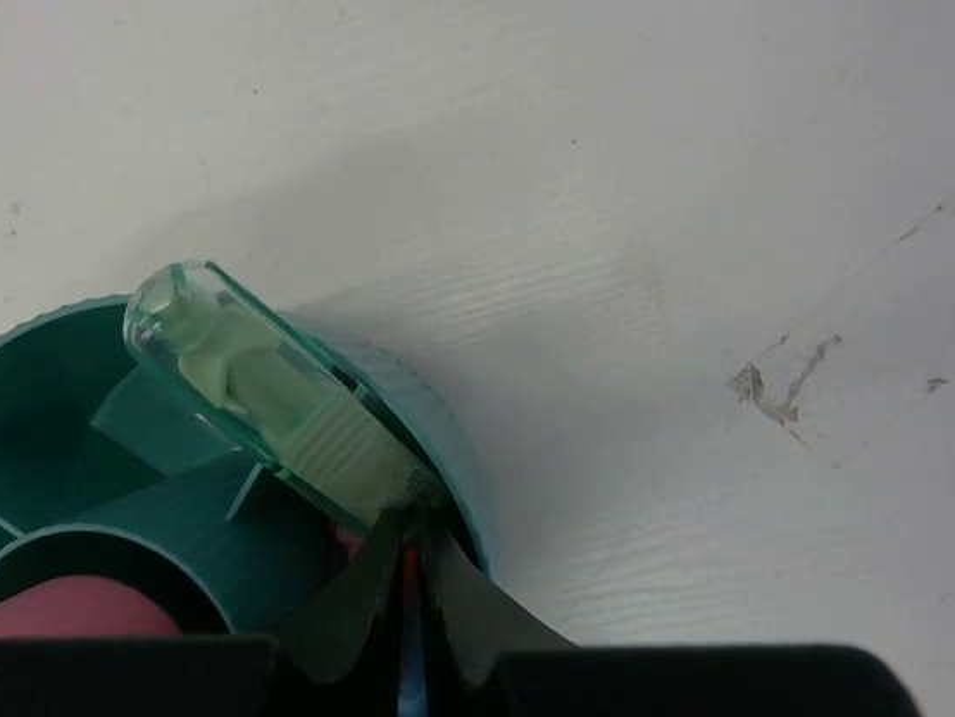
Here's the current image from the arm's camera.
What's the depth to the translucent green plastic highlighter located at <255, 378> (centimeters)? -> 12.5 centimeters
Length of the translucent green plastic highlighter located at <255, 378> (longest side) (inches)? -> 2.7 inches
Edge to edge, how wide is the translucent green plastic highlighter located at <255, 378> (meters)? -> 0.024 meters
